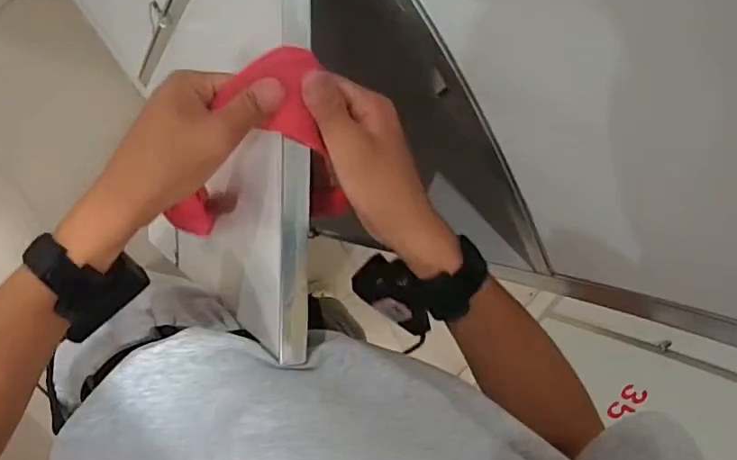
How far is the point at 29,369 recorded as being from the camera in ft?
0.908

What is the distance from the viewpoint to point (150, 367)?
1.077 feet

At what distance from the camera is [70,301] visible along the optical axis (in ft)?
1.066

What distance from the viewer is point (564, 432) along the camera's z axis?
0.383 m

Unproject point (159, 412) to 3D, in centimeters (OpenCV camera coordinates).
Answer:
(-13.3, 11.6, 32.4)

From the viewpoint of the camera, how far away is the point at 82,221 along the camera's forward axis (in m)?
0.287

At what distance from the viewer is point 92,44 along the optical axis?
1.209 m

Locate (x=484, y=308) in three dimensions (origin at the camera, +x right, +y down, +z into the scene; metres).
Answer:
(0.081, 0.052, 0.378)

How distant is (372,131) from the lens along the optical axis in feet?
1.136

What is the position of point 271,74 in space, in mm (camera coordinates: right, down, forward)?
(-56, -95, 325)

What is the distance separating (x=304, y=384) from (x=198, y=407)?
0.068 m

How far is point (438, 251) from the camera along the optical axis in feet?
1.214

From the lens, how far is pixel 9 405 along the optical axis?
26.9cm
